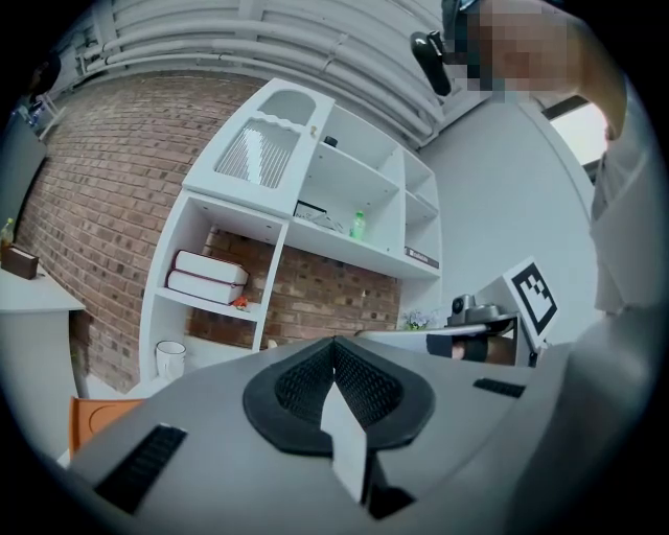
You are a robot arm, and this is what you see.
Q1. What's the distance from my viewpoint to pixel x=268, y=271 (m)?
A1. 0.641

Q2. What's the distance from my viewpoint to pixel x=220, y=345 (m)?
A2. 0.454

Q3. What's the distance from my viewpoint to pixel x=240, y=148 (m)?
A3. 0.357

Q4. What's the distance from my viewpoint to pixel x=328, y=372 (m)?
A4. 0.096

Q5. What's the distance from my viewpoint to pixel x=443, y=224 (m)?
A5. 1.027

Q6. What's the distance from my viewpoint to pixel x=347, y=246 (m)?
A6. 0.506

